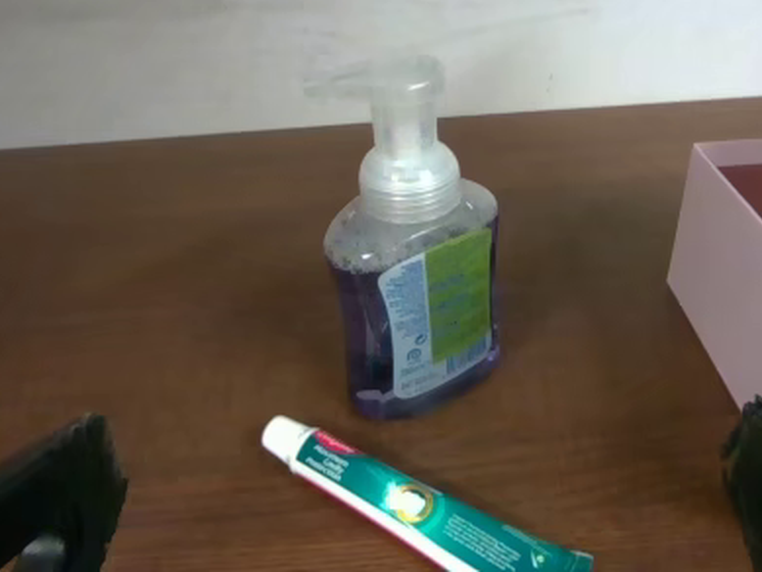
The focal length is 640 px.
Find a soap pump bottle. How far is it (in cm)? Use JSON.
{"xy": [414, 232], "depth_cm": 25.5}
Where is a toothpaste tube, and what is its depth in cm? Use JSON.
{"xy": [453, 533], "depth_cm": 24.0}
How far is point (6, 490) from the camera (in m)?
0.071
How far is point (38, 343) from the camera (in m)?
0.368
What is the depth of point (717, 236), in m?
0.313
